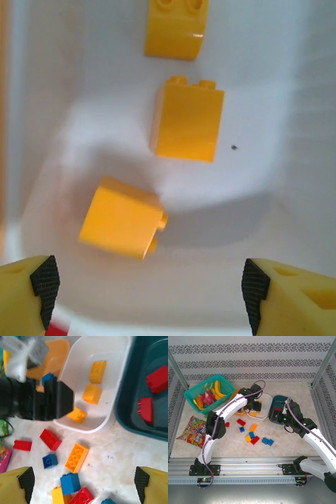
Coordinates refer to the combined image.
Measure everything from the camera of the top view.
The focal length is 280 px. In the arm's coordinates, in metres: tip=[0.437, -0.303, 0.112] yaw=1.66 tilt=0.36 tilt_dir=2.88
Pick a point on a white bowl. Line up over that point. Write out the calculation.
White bowl: pixel (292, 140)
Where the gripper would land: (136, 222)
Gap right in the picture: about 0.101 m
Gap up in the picture: about 0.044 m
Picture right, in the arm's axes = (cos(yaw), sin(yaw)) = (cos(1.66), sin(1.66)) = (-0.089, 0.996)
Picture up, in the arm's axes = (-sin(yaw), cos(yaw)) = (-0.996, -0.089)
Move = gap right * picture right + gap up * picture up = 0.101 * (-0.089, 0.996) + 0.044 * (-0.996, -0.089) = (-0.053, 0.097) m
Goal = tip + move = (0.437, -0.303) + (-0.053, 0.097) = (0.384, -0.206) m
Distance to move = sqrt((-0.053)^2 + 0.097^2) = 0.111 m
Lined up before the move (within 0.02 m)? 0.111 >= 0.02, so no
